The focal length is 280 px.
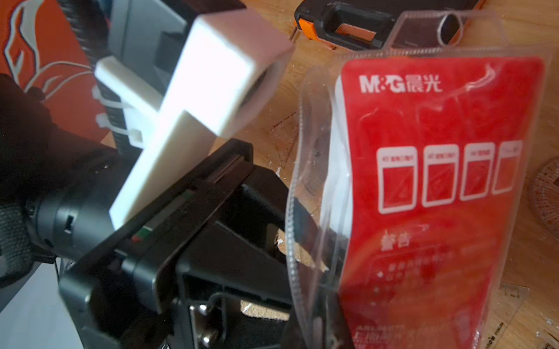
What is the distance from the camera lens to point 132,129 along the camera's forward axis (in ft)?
0.47

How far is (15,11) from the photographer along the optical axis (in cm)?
58.6

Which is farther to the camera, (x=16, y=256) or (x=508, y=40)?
(x=508, y=40)

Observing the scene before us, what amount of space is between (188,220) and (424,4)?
404mm

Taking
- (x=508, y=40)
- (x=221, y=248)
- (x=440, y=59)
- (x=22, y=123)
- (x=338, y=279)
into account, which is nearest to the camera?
(x=440, y=59)

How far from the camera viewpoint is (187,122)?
11.4 centimetres

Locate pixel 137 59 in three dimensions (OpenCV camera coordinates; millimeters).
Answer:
(-50, -39, 106)

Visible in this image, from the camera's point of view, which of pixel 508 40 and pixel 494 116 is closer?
pixel 494 116

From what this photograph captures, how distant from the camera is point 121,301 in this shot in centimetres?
12.8

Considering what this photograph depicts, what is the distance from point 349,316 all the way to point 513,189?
74 mm

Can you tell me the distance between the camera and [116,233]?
129 millimetres

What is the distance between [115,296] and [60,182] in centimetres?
7.9

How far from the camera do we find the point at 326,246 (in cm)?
9.9

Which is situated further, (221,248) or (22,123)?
(22,123)

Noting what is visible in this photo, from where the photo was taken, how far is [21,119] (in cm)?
15.5

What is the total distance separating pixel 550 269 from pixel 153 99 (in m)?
0.34

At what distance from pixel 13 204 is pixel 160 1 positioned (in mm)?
139

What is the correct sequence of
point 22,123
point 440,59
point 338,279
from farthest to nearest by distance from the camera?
point 22,123, point 338,279, point 440,59

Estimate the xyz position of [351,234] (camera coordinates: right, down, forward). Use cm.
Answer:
(2.5, 1.9, 9.7)

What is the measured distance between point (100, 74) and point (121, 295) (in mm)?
81

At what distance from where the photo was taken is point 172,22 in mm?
92

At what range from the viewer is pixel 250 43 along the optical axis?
0.302ft

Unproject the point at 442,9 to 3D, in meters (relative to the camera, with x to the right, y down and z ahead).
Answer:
(0.218, -0.207, 0.338)
